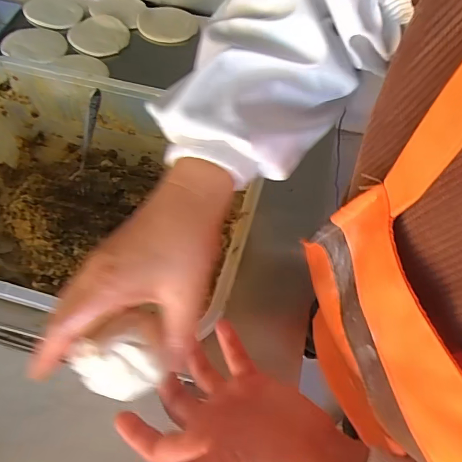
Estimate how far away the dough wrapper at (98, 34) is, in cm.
73.1
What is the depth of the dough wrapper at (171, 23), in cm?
77.1
